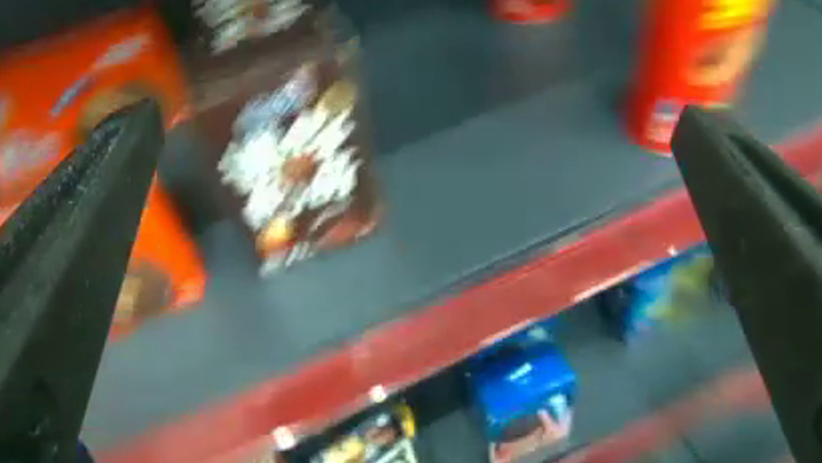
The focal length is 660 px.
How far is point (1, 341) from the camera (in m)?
0.075
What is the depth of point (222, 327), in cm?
41.5
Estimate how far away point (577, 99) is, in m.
0.504
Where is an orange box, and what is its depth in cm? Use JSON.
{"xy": [11, 111], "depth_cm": 49.3}
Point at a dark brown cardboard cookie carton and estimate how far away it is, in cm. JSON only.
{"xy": [282, 131], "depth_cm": 35.5}
